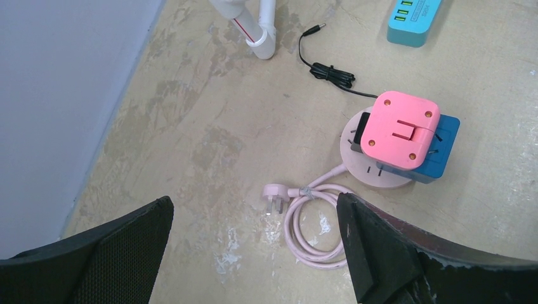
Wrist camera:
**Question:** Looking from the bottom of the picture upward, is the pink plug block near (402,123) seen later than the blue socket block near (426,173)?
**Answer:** Yes.

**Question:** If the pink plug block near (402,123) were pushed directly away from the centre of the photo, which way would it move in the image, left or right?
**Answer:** Right.

